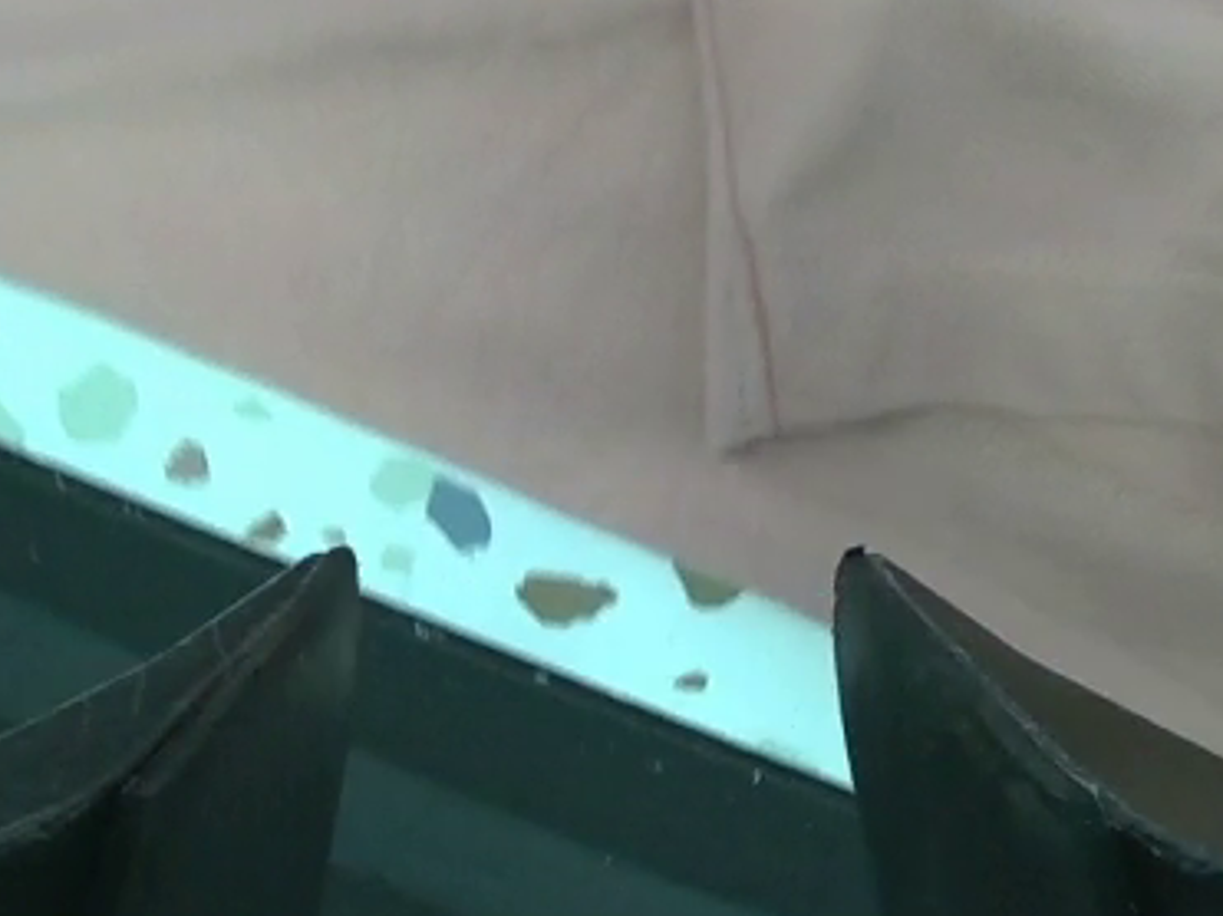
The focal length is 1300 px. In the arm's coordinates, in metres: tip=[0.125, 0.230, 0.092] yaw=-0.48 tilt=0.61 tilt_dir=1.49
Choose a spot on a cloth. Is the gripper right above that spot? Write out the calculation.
Cloth: at (970, 100)
Where the gripper would land: (726, 389)
Offset right in the picture ≈ 0.037 m
Offset up in the picture ≈ 0.050 m
Picture right, in the arm's axes = (cos(yaw), sin(yaw)) = (cos(-0.48), sin(-0.48)) = (0.887, -0.462)
Picture up, in the arm's axes = (-sin(yaw), cos(yaw)) = (0.462, 0.887)
Move = offset right · picture right + offset up · picture up = 0.037 · (0.887, -0.462) + 0.050 · (0.462, 0.887) = (0.056, 0.027) m
New position = tip + move = (0.125, 0.230) + (0.056, 0.027) = (0.181, 0.257) m
Length of the move = √(0.056² + 0.027²) = 0.062 m
Lined up (within 0.02 m)? 0.062 ≥ 0.02, so no
